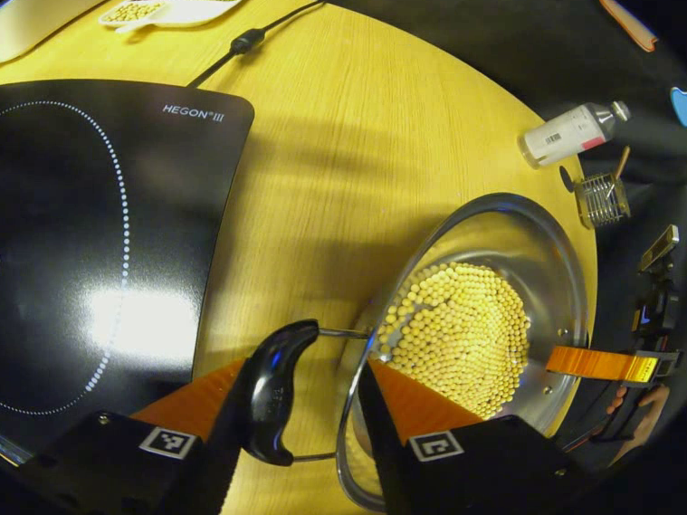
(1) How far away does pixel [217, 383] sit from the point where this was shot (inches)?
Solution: 4.2 inches.
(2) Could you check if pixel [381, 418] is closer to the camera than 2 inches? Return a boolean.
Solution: False
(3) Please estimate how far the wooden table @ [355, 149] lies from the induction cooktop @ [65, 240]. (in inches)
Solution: 8.1 inches.
